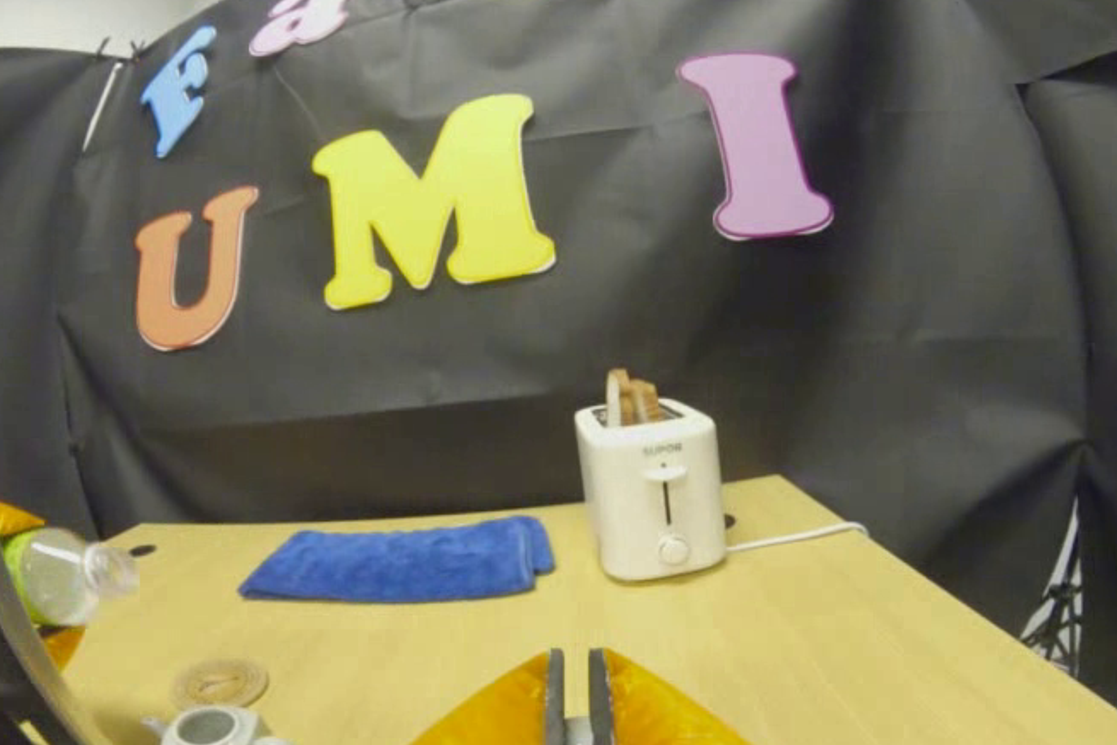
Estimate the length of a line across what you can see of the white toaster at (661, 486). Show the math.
Actual span ≈ 12.2 cm
Opposite edges: (585, 496), (721, 480)
Span in the image = √((721 − 585)² + (496 − 480)²) = 137 px
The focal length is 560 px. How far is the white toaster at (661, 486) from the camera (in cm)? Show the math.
Distance = focal length × actual span ÷ span in the image = 560 × 12.2 ÷ 137 = 49.9 cm
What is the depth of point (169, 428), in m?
0.80
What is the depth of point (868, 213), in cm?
54.6
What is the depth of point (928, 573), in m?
0.64
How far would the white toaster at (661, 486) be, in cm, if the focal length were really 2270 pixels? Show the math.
Distance = focal length × actual span ÷ span in the image = 2270 × 12.2 ÷ 137 = 202.1 cm
